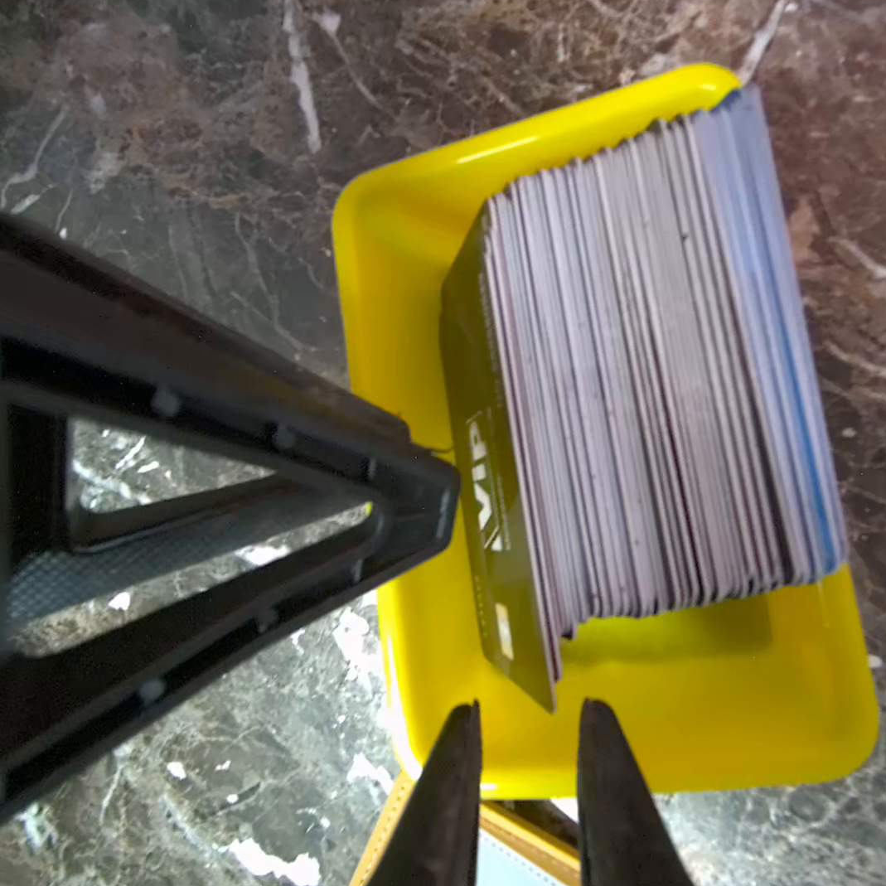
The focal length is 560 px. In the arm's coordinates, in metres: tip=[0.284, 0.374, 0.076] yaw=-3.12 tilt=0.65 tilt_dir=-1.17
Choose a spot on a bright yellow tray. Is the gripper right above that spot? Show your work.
Bright yellow tray: at (738, 688)
Where the gripper would land: (544, 697)
Error right in the picture ≈ 0.039 m
Error up in the picture ≈ -0.003 m
Picture right, in the arm's axes = (cos(yaw), sin(yaw)) = (cos(-3.12), sin(-3.12)) = (-1.000, -0.022)
Picture up, in the arm's axes = (-sin(yaw), cos(yaw)) = (0.022, -1.000)
Move = error right * picture right + error up * picture up = 0.039 * (-1.000, -0.022) + (-0.003) * (0.022, -1.000) = (-0.039, 0.002) m
New position = tip + move = (0.284, 0.374) + (-0.039, 0.002) = (0.245, 0.376) m
Distance to move = sqrt((-0.039)^2 + 0.002^2) = 0.039 m
Lined up (within 0.02 m)? 0.039 >= 0.02, so no
